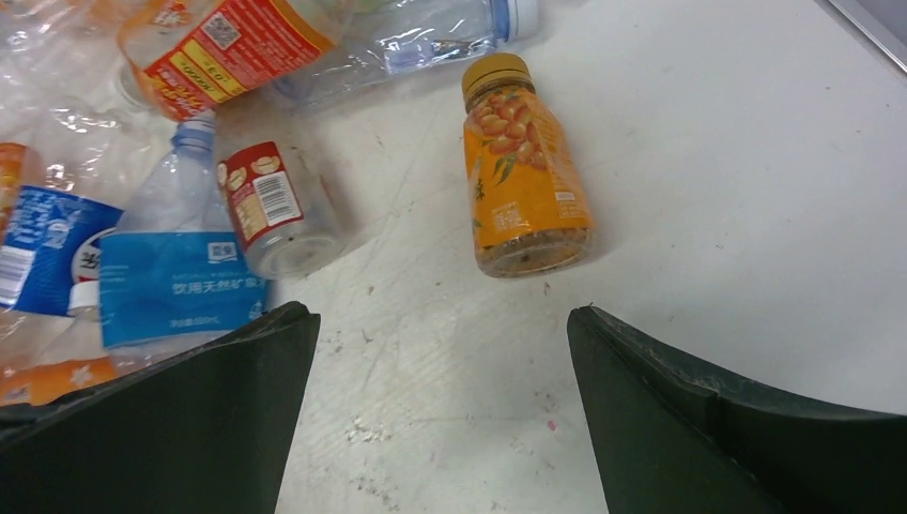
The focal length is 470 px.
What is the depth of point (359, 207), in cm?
29.9
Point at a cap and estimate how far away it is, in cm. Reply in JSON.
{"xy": [498, 66], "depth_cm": 25.7}
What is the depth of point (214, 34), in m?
0.232
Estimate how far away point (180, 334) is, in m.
0.251
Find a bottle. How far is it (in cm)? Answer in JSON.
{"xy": [534, 225], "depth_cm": 21.1}
